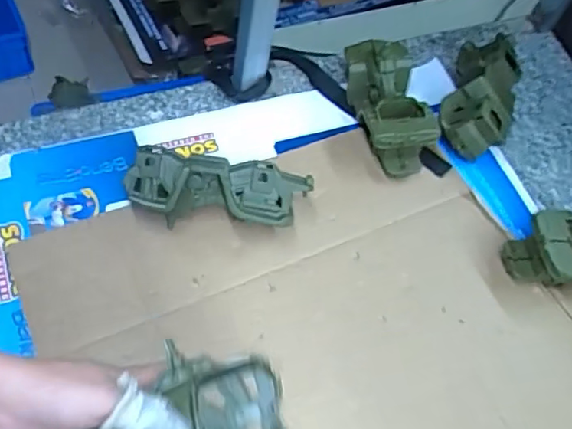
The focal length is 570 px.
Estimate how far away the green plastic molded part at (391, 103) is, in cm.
68.1
